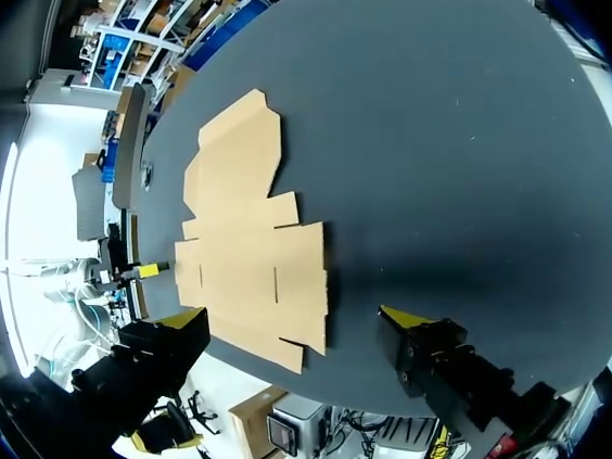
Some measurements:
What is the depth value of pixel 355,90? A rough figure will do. 0.21 meters, roughly.
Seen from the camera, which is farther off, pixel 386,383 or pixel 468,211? I think pixel 386,383.
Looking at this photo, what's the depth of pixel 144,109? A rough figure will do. About 1.68 meters.
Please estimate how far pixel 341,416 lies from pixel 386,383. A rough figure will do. Just about 1.00 meters.
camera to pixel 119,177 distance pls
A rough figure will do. Around 1.37 meters.
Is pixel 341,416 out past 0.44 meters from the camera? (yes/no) yes
